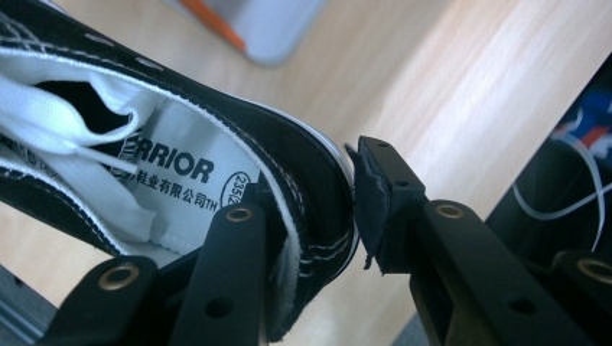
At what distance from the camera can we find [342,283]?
27.5 cm

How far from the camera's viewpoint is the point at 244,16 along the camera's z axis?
0.273 metres

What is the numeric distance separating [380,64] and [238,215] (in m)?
0.231

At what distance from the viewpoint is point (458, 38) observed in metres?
0.263

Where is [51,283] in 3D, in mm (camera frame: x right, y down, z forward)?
(-243, 106, 297)

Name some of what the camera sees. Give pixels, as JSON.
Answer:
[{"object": "black sneaker", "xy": [303, 188]}]

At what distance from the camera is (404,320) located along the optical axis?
27.2cm

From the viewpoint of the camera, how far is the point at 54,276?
0.296 meters

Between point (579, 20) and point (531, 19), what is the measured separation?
0.037 meters

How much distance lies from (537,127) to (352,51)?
0.168 m

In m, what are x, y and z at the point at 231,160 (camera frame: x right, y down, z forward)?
(-0.028, -0.005, 0.121)

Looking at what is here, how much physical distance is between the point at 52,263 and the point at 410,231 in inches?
13.82

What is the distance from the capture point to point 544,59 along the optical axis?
0.258 meters

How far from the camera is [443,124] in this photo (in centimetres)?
26.5

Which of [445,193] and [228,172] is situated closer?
[228,172]

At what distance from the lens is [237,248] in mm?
65

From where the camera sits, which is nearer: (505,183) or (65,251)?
(505,183)

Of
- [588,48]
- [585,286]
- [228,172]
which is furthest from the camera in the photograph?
[588,48]
